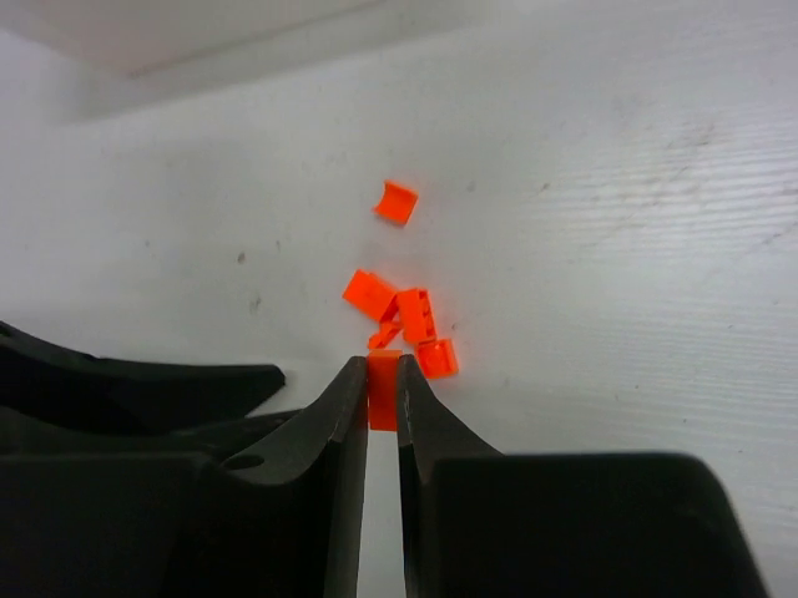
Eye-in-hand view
[INFO] depth at the orange lego at x=397, y=204: 232 mm
[INFO] required jaw opening for the orange lego at x=397, y=204: 15 mm
